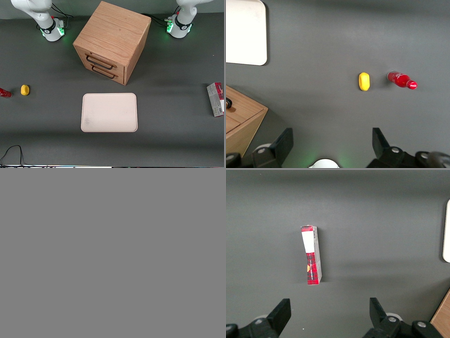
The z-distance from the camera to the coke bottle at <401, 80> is 48.6 centimetres.
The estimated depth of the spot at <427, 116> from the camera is 65.7 centimetres.
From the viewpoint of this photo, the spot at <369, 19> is 56.2 centimetres away.
